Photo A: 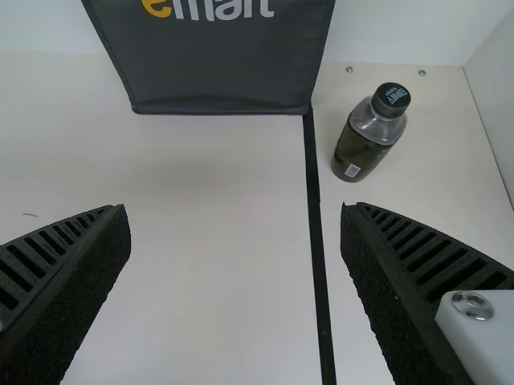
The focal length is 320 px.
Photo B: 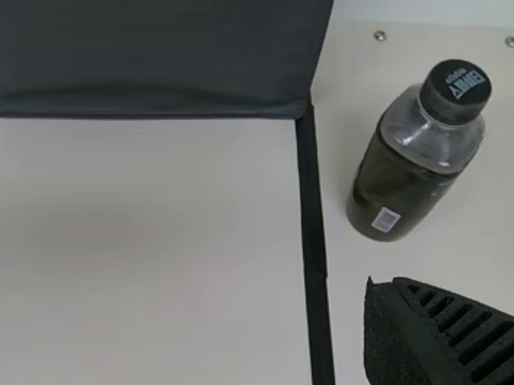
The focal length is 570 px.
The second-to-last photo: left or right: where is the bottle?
Right.

